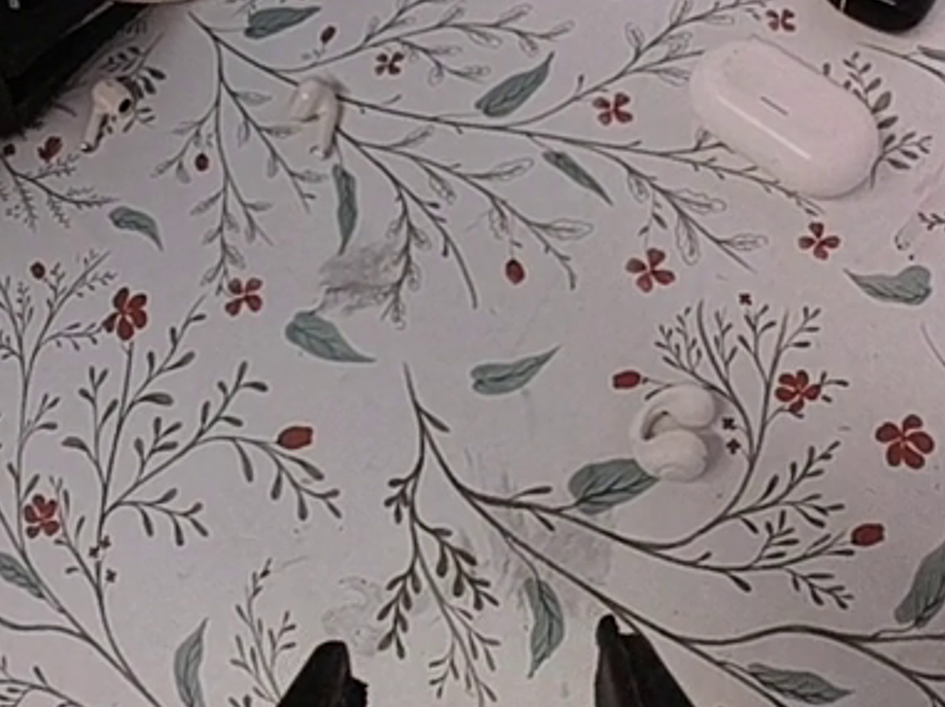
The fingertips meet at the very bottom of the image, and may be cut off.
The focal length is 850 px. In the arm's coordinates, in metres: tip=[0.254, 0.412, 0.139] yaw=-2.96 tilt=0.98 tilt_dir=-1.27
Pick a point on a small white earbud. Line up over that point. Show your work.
Small white earbud: pixel (670, 455)
Where the gripper would land: (565, 680)
Gap right in the picture ~ 0.033 m
Gap up in the picture ~ 0.057 m
Picture right, in the arm's axes = (cos(yaw), sin(yaw)) = (cos(-2.96), sin(-2.96)) = (-0.984, -0.181)
Picture up, in the arm's axes = (-sin(yaw), cos(yaw)) = (0.181, -0.984)
Move = gap right * picture right + gap up * picture up = 0.033 * (-0.984, -0.181) + 0.057 * (0.181, -0.984) = (-0.022, -0.062) m
Target = tip + move = (0.254, 0.412) + (-0.022, -0.062) = (0.232, 0.350) m
Distance to move = sqrt((-0.022)**2 + (-0.062)**2) = 0.066 m
Lined up before moving (within 0.02 m)? 0.066 >= 0.02, so no
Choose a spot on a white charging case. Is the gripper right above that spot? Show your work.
White charging case: pixel (775, 110)
Where the gripper would land: (565, 680)
Gap right in the picture ~ 0.079 m
Gap up in the picture ~ 0.156 m
Picture right, in the arm's axes = (cos(yaw), sin(yaw)) = (cos(-2.96), sin(-2.96)) = (-0.984, -0.181)
Picture up, in the arm's axes = (-sin(yaw), cos(yaw)) = (0.181, -0.984)
Move = gap right * picture right + gap up * picture up = 0.079 * (-0.984, -0.181) + 0.156 * (0.181, -0.984) = (-0.050, -0.168) m
Target = tip + move = (0.254, 0.412) + (-0.050, -0.168) = (0.204, 0.244) m
Distance to move = sqrt((-0.050)**2 + (-0.168)**2) = 0.175 m
Lined up (within 0.02 m)? 0.175 >= 0.02, so no
